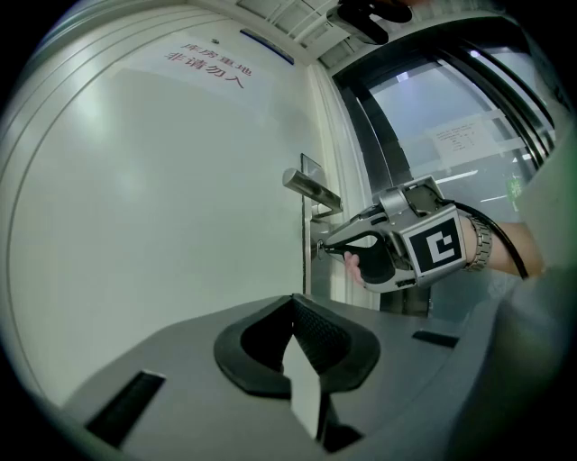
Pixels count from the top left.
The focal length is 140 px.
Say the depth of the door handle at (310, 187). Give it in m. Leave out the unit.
0.163
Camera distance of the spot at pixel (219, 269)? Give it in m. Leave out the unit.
0.142
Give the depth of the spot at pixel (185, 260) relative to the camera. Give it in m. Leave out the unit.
0.120
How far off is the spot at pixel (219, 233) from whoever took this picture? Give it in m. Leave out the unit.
0.149
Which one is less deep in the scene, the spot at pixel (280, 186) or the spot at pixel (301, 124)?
spot at pixel (280, 186)
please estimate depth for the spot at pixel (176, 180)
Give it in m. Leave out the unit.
0.122
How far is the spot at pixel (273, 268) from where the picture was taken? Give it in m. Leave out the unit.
0.189
